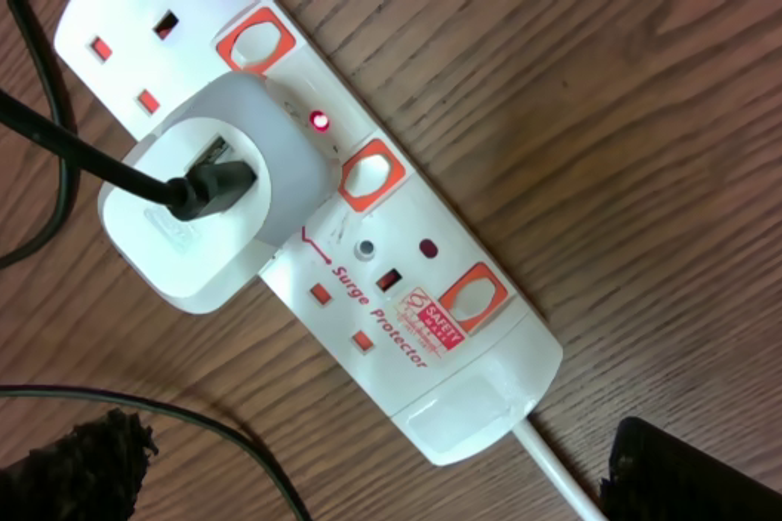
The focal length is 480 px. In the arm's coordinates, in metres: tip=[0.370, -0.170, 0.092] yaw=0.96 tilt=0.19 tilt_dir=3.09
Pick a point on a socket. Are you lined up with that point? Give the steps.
Socket: pixel (400, 281)
Where the gripper would land: (403, 311)
Gap right in the picture ≈ -0.001 m
Gap up in the picture ≈ 0.010 m
Picture right, in the arm's axes = (cos(yaw), sin(yaw)) = (cos(0.96), sin(0.96)) = (0.574, 0.819)
Picture up, in the arm's axes = (-sin(yaw), cos(yaw)) = (-0.819, 0.574)
Move = gap right · picture right + gap up · picture up = -0.001 · (0.574, 0.819) + 0.010 · (-0.819, 0.574) = (-0.009, 0.005) m
Goal = tip + move = (0.370, -0.170) + (-0.009, 0.005) = (0.361, -0.165) m
Distance to move = √((-0.009)² + 0.005²) = 0.010 m
Lined up (within 0.02 m)? 0.010 < 0.02, so yes
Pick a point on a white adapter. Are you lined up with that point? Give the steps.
White adapter: pixel (191, 258)
Where the gripper would land: (403, 311)
Gap right in the picture ≈ -0.059 m
Gap up in the picture ≈ 0.023 m
Picture right, in the arm's axes = (cos(yaw), sin(yaw)) = (cos(0.96), sin(0.96)) = (0.574, 0.819)
Picture up, in the arm's axes = (-sin(yaw), cos(yaw)) = (-0.819, 0.574)
Move = gap right · picture right + gap up · picture up = -0.059 · (0.574, 0.819) + 0.023 · (-0.819, 0.574) = (-0.053, -0.035) m
Goal = tip + move = (0.370, -0.170) + (-0.053, -0.035) = (0.317, -0.205) m
Distance to move = √((-0.053)² + (-0.035)²) = 0.064 m
Lined up (within 0.02 m)? 0.064 ≥ 0.02, so no
